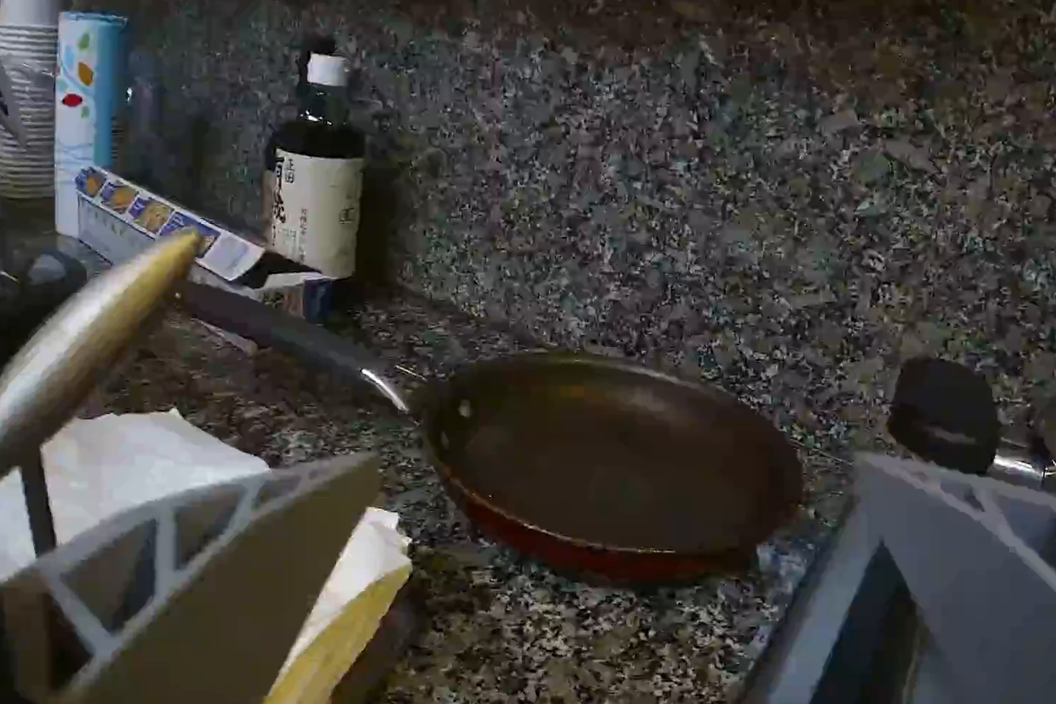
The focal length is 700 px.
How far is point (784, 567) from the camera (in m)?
0.36
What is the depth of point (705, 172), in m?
0.50
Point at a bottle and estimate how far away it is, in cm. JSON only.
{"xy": [313, 155], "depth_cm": 52.9}
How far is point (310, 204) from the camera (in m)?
0.54
